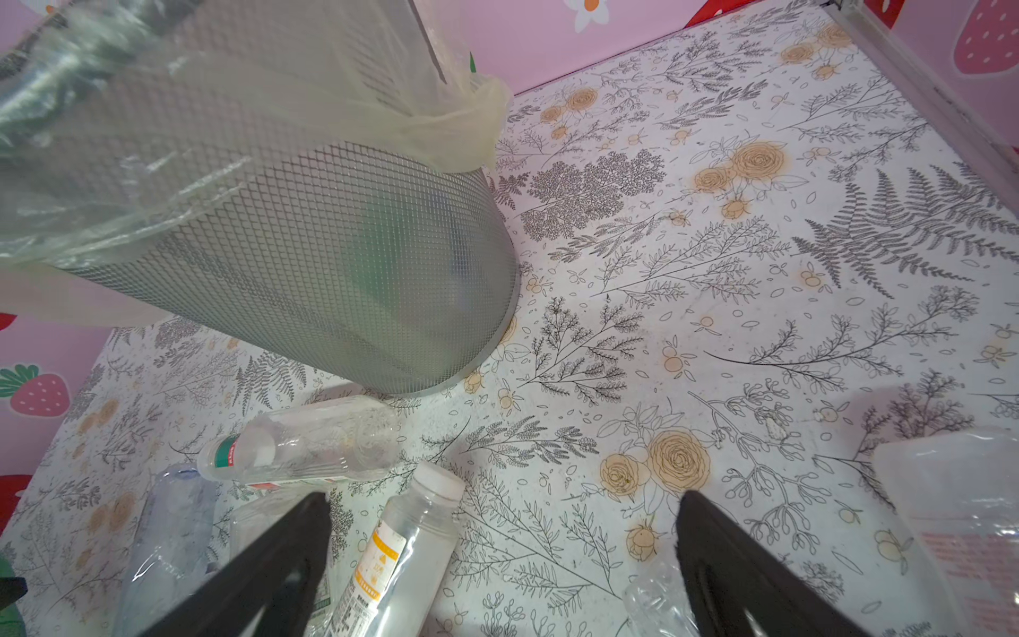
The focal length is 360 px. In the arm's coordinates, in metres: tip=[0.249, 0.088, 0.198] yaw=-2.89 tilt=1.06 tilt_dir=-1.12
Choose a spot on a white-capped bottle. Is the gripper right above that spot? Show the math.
White-capped bottle: pixel (390, 591)
Where the gripper would land: (598, 539)
Gap right in the picture ≈ -0.130 m
Gap up in the picture ≈ -0.028 m
Picture right, in the arm's axes = (cos(yaw), sin(yaw)) = (cos(-2.89), sin(-2.89)) = (-0.969, -0.249)
Picture up, in the arm's axes = (-sin(yaw), cos(yaw)) = (0.249, -0.969)
Move = gap right × picture right + gap up × picture up = -0.130 × (-0.969, -0.249) + (-0.028) × (0.249, -0.969) = (0.119, 0.060) m
Goal = tip + move = (0.249, 0.088) + (0.119, 0.060) = (0.368, 0.148) m
Distance to move = √(0.119² + 0.060²) = 0.133 m
Lined up (within 0.02 m)? 0.133 ≥ 0.02, so no
